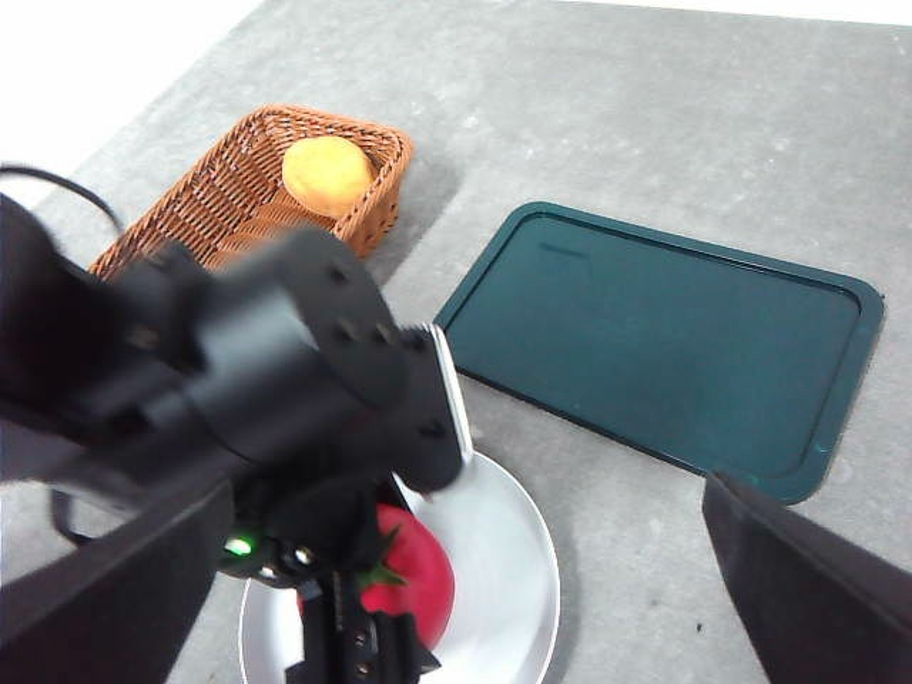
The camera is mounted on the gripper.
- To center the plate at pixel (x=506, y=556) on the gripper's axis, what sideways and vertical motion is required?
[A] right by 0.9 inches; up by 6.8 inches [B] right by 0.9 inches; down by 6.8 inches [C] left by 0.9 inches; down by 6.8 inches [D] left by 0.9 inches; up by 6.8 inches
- B
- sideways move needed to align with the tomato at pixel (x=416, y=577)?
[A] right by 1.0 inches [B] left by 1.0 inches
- B
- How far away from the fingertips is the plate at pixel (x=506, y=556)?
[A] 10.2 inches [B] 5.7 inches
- A
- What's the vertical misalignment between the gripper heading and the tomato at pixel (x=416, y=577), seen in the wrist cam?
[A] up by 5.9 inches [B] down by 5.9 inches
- B
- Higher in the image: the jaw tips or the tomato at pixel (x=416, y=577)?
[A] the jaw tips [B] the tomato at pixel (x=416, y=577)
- A
